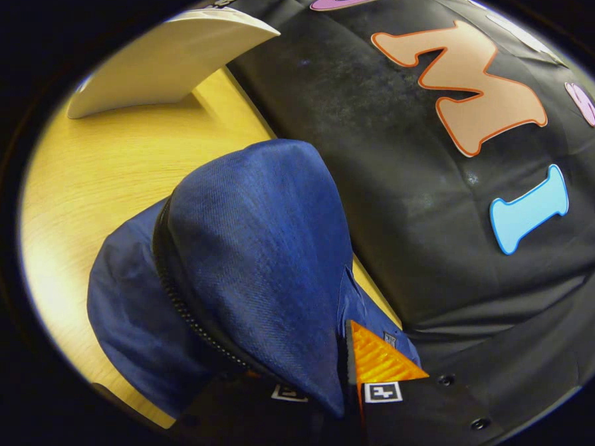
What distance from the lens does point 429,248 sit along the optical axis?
0.396 metres

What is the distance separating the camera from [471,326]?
0.421 m

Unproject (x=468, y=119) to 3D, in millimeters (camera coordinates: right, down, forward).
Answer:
(306, -237, 263)

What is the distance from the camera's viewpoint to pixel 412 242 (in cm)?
40.6

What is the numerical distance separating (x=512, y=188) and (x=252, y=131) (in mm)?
558

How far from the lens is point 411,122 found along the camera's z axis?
12.51 inches

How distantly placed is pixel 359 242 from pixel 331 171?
0.191 meters

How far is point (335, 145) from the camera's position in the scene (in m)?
0.396

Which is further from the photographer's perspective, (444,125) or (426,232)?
(426,232)

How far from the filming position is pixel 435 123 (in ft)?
0.982

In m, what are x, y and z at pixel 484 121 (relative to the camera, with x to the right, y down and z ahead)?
(0.342, -0.239, 0.247)

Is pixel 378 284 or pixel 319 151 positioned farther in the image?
pixel 378 284

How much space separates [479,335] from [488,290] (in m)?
0.269

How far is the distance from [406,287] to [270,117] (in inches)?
22.74

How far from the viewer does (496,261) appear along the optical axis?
335 mm

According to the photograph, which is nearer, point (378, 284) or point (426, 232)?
point (426, 232)

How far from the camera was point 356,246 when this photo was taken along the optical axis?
473mm

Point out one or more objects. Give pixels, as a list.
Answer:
- yellow desk (100, 169)
- schoolbag (246, 256)
